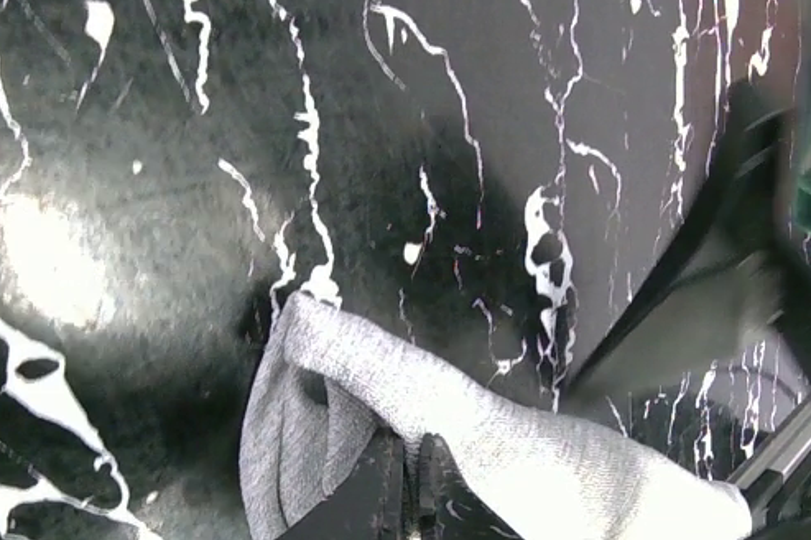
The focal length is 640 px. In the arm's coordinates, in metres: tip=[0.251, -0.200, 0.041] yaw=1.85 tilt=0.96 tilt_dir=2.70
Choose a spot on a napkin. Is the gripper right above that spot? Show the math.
Napkin: pixel (555, 458)
Spot straight below the gripper: (396, 440)
Gap right in the image ≈ 0.060 m
Gap up in the image ≈ -0.018 m
Image right, in the arm's axes = (cos(yaw), sin(yaw)) = (cos(1.85), sin(1.85)) = (-0.276, 0.961)
Image up, in the arm's axes = (-sin(yaw), cos(yaw)) = (-0.961, -0.276)
Move = gap right * image right + gap up * image up = 0.060 * (-0.276, 0.961) + (-0.018) * (-0.961, -0.276) = (0.001, 0.063) m
New position = tip + move = (0.251, -0.200) + (0.001, 0.063) = (0.252, -0.137) m
Length of the move = sqrt(0.001^2 + 0.063^2) = 0.063 m
Lined up (within 0.02 m)? 0.063 >= 0.02, so no
